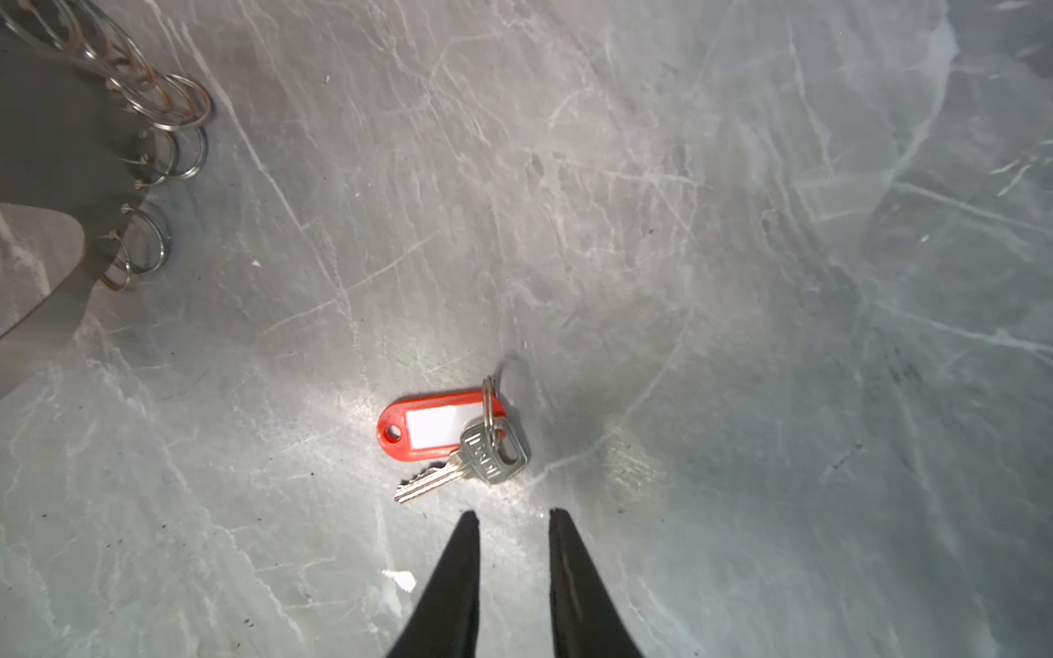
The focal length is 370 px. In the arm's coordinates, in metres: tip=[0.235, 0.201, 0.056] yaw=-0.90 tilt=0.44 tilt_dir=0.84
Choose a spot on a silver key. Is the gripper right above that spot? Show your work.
Silver key: pixel (490, 455)
Where the gripper would land: (519, 455)
Error right in the picture ≈ -0.011 m
Error up in the picture ≈ 0.000 m
Picture right, in the arm's axes = (cos(yaw), sin(yaw)) = (cos(-0.90), sin(-0.90)) = (0.622, -0.783)
Picture up, in the arm's axes = (-sin(yaw), cos(yaw)) = (0.783, 0.622)
Move = error right × picture right + error up × picture up = -0.011 × (0.622, -0.783) + 0.000 × (0.783, 0.622) = (-0.007, 0.009) m
Target = tip + move = (0.235, 0.201) + (-0.007, 0.009) = (0.228, 0.210) m
Length of the move = √((-0.007)² + 0.009²) = 0.011 m
Lined up (within 0.02 m)? 0.011 < 0.02, so yes
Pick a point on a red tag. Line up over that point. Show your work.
Red tag: pixel (434, 424)
Where the gripper would land: (519, 455)
Error right in the picture ≈ -0.031 m
Error up in the picture ≈ 0.012 m
Picture right, in the arm's axes = (cos(yaw), sin(yaw)) = (cos(-0.90), sin(-0.90)) = (0.622, -0.783)
Picture up, in the arm's axes = (-sin(yaw), cos(yaw)) = (0.783, 0.622)
Move = error right × picture right + error up × picture up = -0.031 × (0.622, -0.783) + 0.012 × (0.783, 0.622) = (-0.010, 0.032) m
Target = tip + move = (0.235, 0.201) + (-0.010, 0.032) = (0.225, 0.233) m
Length of the move = √((-0.010)² + 0.032²) = 0.034 m
Lined up already (within 0.02 m)? 0.034 ≥ 0.02, so no
